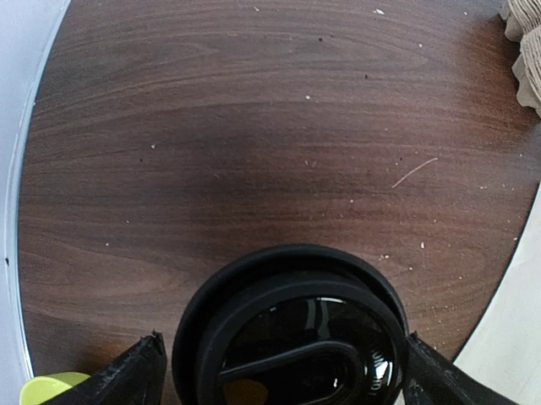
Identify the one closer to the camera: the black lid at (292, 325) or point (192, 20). The black lid at (292, 325).
